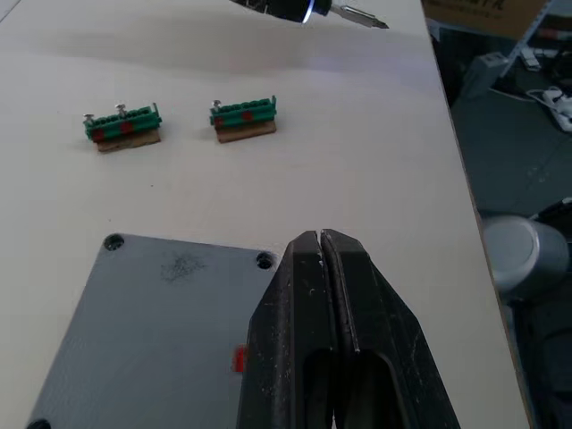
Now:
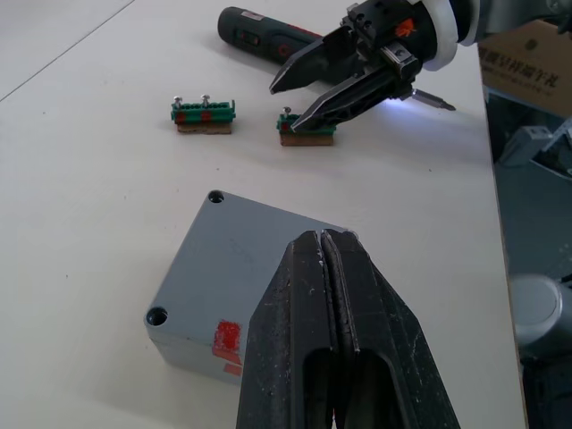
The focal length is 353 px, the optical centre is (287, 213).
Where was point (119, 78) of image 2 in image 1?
[19, 99]
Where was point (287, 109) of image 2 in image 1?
[216, 102]
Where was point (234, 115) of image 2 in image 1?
[160, 120]
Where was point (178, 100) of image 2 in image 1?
[89, 117]
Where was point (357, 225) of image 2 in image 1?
[315, 217]
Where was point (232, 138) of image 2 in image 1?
[163, 146]
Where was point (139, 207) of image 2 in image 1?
[69, 251]
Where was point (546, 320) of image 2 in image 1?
[526, 262]
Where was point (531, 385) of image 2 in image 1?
[520, 328]
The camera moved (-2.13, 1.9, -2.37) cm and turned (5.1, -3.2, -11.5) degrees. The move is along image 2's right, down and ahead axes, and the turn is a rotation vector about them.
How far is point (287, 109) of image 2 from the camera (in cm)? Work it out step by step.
Same point in image 1: (216, 102)
Lens distortion: small
Corrected for the turn = (216, 102) rotated by (-5.1, 3.2, 11.5) degrees = (257, 127)
Shift in x = 257 - 287 = -30 px
Pixels from centre = 257 - 287 = -30 px
Depth = (focal length * move right - pixels from centre * move ahead) / shift = (353 * (-2.13) - (-30) * (-2.37)) / (-30) = (-751.89 - 71.1) / (-30) = -822.99 / (-30) = 27.4 cm
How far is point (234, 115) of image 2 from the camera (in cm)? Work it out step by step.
Same point in image 1: (160, 120)
Lens distortion: small
Corrected for the turn = (160, 120) rotated by (-5.1, 3.2, 11.5) degrees = (201, 134)
Shift in x = 201 - 234 = -33 px
Pixels from centre = 201 - 287 = -86 px
Depth = (focal length * move right - pixels from centre * move ahead) / shift = (353 * (-2.13) - (-86) * (-2.37)) / (-33) = (-751.89 - 203.82) / (-33) = -955.71 / (-33) = 29.0 cm
